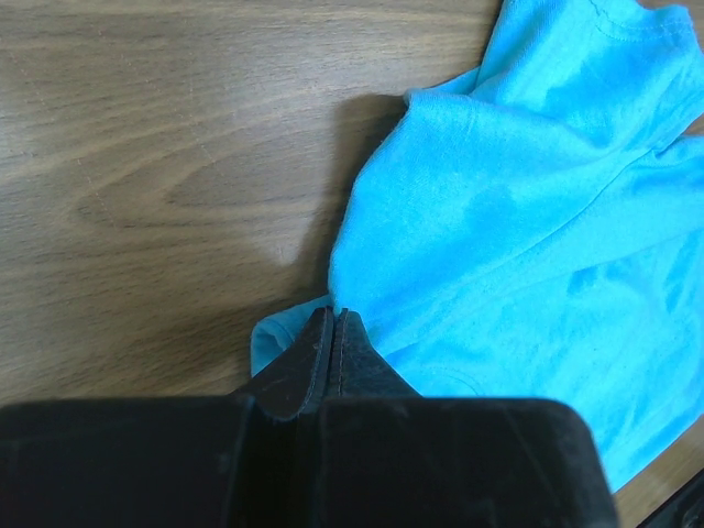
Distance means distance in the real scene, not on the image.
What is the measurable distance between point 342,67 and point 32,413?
0.134 meters

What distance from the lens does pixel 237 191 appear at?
0.135 m

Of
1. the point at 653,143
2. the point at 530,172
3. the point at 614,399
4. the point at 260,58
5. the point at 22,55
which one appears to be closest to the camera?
the point at 22,55

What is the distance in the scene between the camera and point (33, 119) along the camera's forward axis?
0.105 m

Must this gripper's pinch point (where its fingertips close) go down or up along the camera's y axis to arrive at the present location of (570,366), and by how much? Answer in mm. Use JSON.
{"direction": "down", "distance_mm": 41}

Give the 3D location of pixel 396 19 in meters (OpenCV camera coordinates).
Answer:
(0.014, -0.085, 0.144)

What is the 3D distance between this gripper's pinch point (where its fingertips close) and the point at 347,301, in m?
0.009

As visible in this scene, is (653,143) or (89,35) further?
(653,143)

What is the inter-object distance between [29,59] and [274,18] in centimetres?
6.4

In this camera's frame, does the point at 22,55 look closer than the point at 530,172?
Yes

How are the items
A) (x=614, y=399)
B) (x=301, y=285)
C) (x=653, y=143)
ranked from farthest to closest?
(x=614, y=399) → (x=653, y=143) → (x=301, y=285)

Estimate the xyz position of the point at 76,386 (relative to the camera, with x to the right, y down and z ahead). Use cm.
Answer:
(-8.4, 3.5, 12.8)

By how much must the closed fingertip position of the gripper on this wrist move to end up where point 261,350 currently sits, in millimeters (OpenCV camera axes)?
(-27, 12, 1)

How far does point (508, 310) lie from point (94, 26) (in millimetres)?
195

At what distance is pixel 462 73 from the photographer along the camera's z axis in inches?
6.44

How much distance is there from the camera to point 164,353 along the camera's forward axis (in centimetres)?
13.8

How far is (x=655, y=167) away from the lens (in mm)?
231

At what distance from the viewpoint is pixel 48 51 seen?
103 mm

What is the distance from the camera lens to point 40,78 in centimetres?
10.3

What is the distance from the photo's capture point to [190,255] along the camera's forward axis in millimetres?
133

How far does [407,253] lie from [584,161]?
0.096 meters

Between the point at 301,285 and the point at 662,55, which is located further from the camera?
the point at 662,55

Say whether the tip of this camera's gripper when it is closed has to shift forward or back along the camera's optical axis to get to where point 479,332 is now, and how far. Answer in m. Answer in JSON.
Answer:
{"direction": "forward", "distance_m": 0.056}

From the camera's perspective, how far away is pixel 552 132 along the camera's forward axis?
6.93 inches

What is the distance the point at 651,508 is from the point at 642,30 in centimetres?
45.1

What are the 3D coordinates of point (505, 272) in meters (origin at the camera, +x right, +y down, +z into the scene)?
(0.069, 0.001, 0.198)

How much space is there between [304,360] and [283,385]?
15 mm
